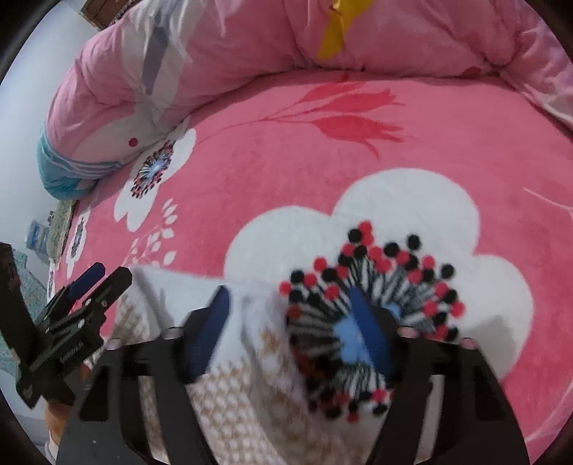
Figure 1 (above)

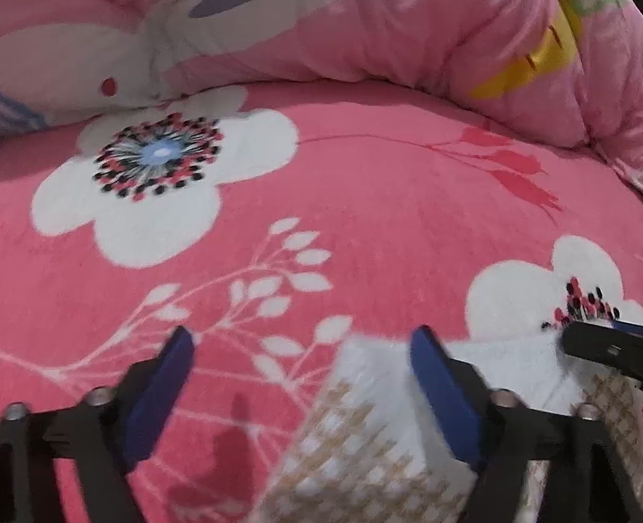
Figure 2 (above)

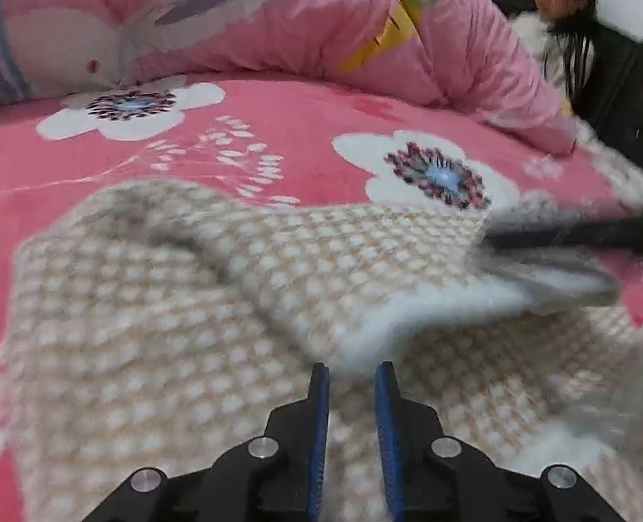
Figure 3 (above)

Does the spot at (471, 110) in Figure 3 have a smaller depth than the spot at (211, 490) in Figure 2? no
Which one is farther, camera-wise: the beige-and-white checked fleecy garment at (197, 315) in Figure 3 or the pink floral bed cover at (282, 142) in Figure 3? pink floral bed cover
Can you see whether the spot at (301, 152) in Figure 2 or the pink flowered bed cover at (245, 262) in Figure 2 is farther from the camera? spot at (301, 152) in Figure 2
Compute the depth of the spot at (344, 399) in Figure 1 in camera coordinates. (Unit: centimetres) 11.0
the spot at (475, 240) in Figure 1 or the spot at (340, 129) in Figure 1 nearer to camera spot at (475, 240) in Figure 1
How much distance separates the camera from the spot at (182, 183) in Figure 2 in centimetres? 23.4
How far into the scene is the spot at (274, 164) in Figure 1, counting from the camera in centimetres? 19.6
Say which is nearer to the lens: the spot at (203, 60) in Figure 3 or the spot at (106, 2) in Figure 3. spot at (106, 2) in Figure 3
